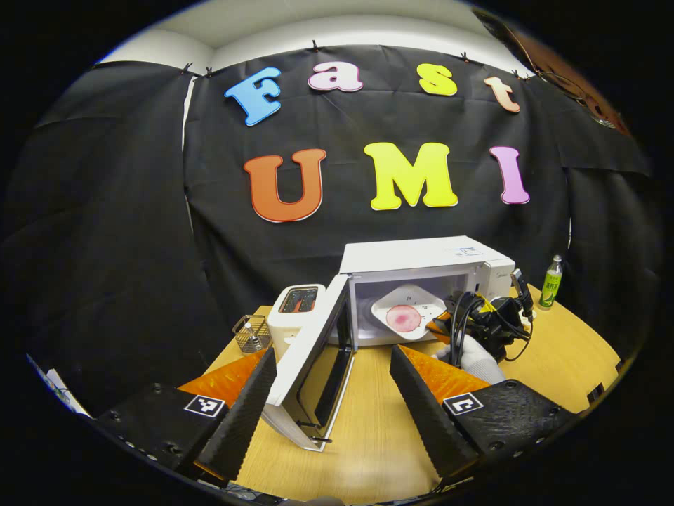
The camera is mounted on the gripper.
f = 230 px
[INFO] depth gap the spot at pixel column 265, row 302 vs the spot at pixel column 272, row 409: 718 millimetres
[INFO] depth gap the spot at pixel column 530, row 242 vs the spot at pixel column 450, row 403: 664 millimetres
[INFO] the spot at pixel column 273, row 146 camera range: 728 millimetres
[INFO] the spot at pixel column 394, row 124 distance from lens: 706 millimetres
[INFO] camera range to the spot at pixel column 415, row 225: 793 millimetres
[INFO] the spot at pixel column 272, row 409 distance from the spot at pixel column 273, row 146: 860 millimetres
